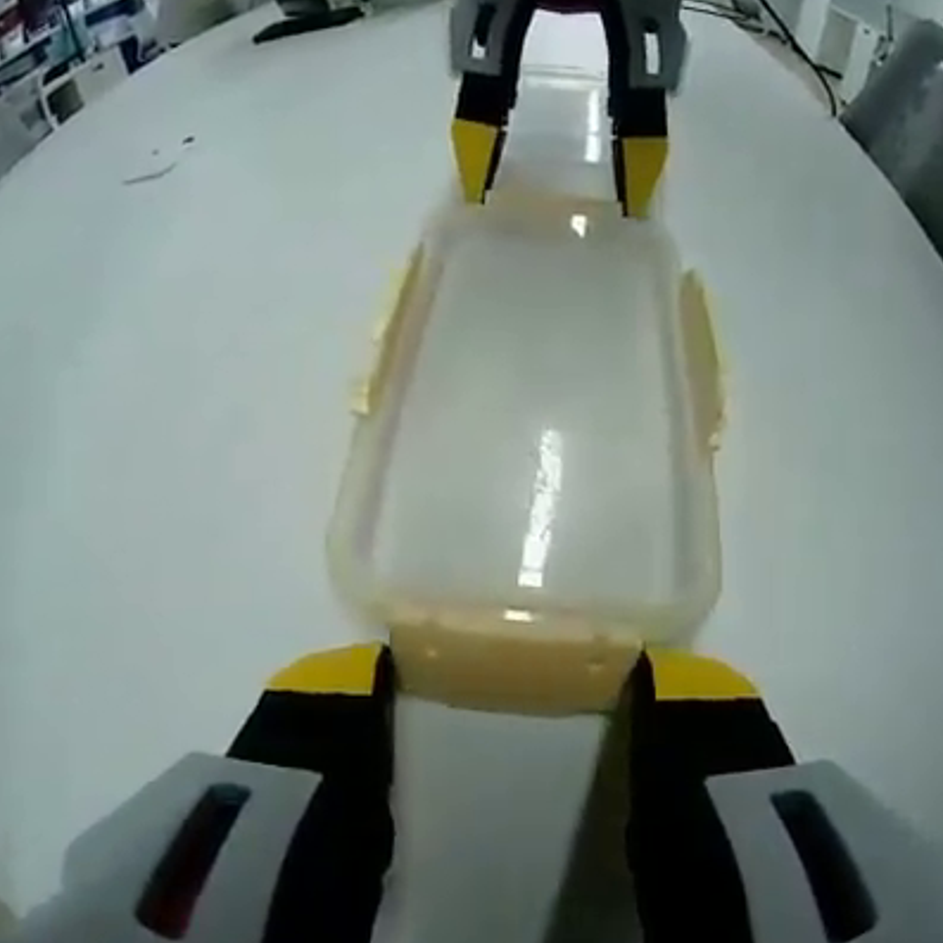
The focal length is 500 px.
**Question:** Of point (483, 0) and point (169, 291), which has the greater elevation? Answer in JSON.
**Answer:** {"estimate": "point (483, 0)"}

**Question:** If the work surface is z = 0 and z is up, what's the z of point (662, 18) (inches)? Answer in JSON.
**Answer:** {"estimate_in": 4.0}

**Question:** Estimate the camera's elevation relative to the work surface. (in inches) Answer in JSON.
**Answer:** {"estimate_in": 5.4}

